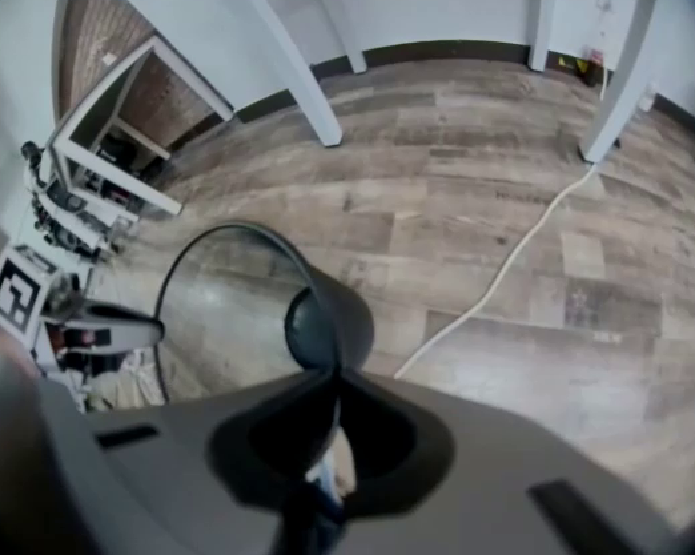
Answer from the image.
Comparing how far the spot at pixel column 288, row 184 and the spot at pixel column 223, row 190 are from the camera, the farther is the spot at pixel column 223, row 190.
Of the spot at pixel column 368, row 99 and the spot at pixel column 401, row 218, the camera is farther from the spot at pixel column 368, row 99.
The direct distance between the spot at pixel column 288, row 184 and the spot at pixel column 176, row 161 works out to one hundred fifty-eight centimetres.
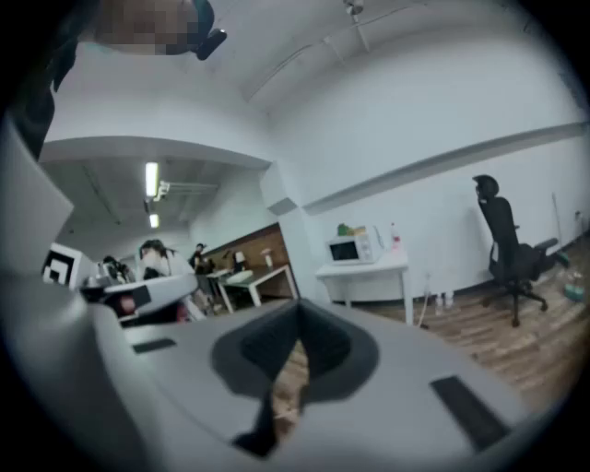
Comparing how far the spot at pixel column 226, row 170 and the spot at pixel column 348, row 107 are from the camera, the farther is the spot at pixel column 226, row 170.
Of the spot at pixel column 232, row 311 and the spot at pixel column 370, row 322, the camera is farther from the spot at pixel column 232, row 311.
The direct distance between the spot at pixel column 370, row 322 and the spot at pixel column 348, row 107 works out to one hundred eighty-five centimetres.
